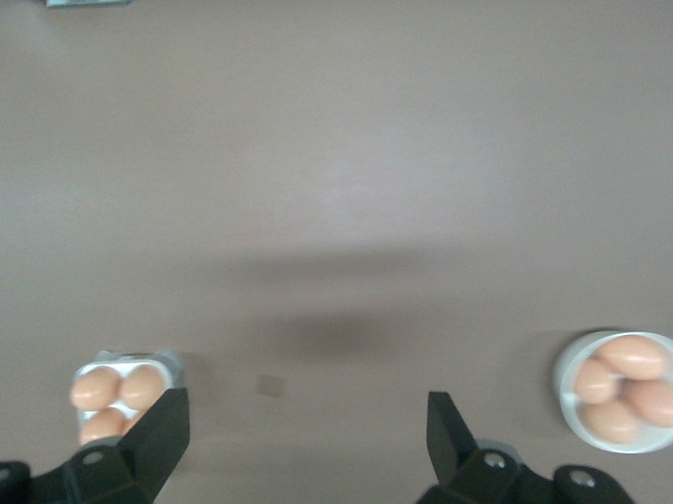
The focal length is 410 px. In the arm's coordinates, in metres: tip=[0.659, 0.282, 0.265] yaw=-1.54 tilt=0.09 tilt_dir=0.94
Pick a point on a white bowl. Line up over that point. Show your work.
White bowl: pixel (655, 438)
Where the gripper would land: (345, 294)
Error right in the image ≈ 0.298 m
Error up in the image ≈ -0.136 m
Image right, in the arm's axes = (cos(yaw), sin(yaw)) = (cos(-1.54), sin(-1.54)) = (0.031, -1.000)
Image up, in the arm's axes = (-sin(yaw), cos(yaw)) = (1.000, 0.031)
Move = error right × image right + error up × image up = 0.298 × (0.031, -1.000) + (-0.136) × (1.000, 0.031) = (-0.127, -0.302) m
Goal = tip + move = (0.659, 0.282) + (-0.127, -0.302) = (0.532, -0.020) m
Length of the move = √((-0.127)² + (-0.302)²) = 0.328 m
Lined up before the move (within 0.02 m)? 0.328 ≥ 0.02, so no
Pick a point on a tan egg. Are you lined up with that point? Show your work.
Tan egg: pixel (95, 391)
Where the gripper would land: (345, 294)
Error right in the image ≈ -0.249 m
Error up in the image ≈ -0.088 m
Image right, in the arm's axes = (cos(yaw), sin(yaw)) = (cos(-1.54), sin(-1.54)) = (0.031, -1.000)
Image up, in the arm's axes = (-sin(yaw), cos(yaw)) = (1.000, 0.031)
Move = error right × image right + error up × image up = -0.249 × (0.031, -1.000) + (-0.088) × (1.000, 0.031) = (-0.096, 0.246) m
Goal = tip + move = (0.659, 0.282) + (-0.096, 0.246) = (0.563, 0.528) m
Length of the move = √((-0.096)² + 0.246²) = 0.264 m
Lined up (within 0.02 m)? 0.264 ≥ 0.02, so no
